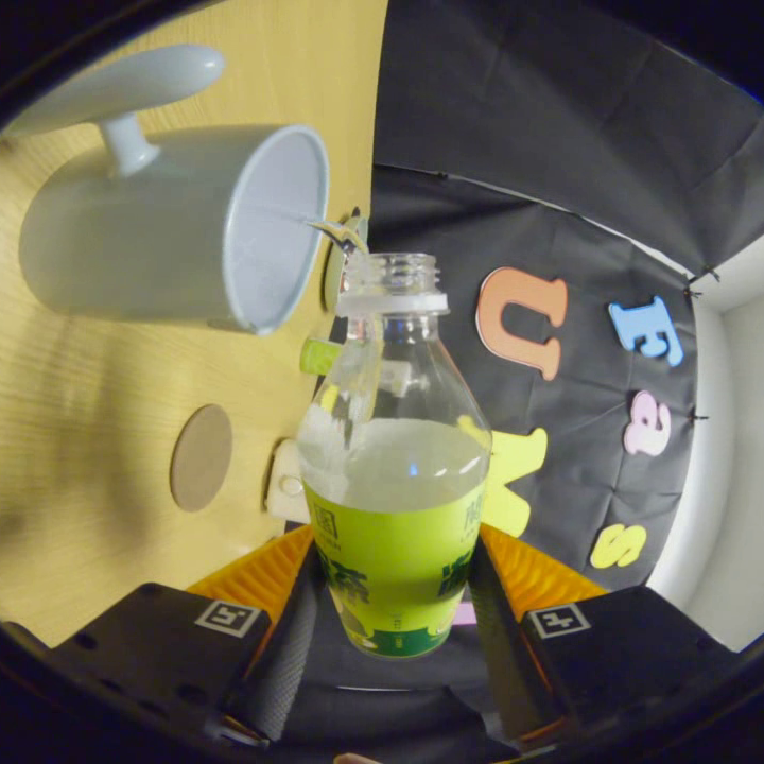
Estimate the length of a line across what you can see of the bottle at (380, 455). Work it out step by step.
Real size ≈ 5.5 cm
Opposite edges: (299, 455), (489, 455)
Size in the image = 489 - 299 = 190 px
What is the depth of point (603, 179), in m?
0.732
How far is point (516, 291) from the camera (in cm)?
86.5
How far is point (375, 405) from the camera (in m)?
0.090
